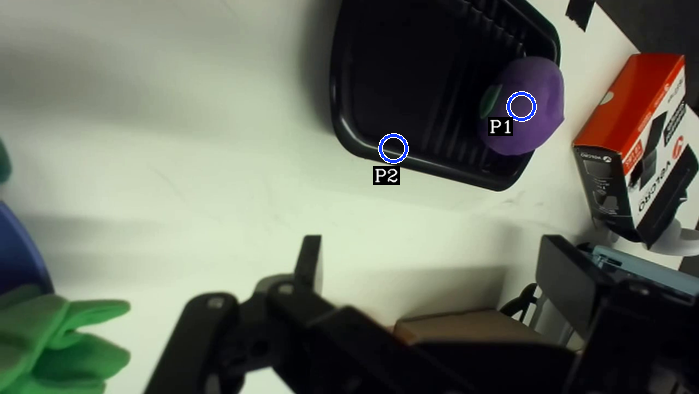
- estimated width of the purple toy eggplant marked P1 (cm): 6.7
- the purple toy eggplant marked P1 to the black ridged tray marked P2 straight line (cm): 12.0
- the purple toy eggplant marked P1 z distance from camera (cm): 32.2
